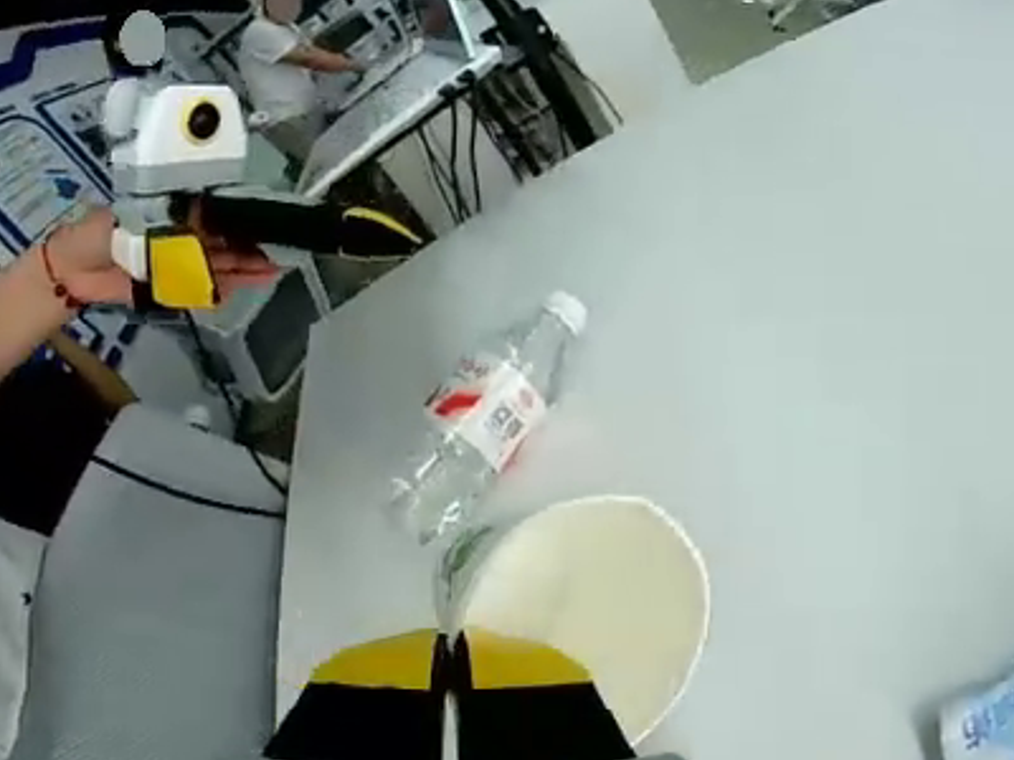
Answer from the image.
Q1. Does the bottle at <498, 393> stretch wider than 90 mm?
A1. Nope

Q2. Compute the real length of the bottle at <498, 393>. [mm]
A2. 172

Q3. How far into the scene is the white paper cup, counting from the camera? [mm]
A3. 116

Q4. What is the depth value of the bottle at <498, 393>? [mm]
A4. 299

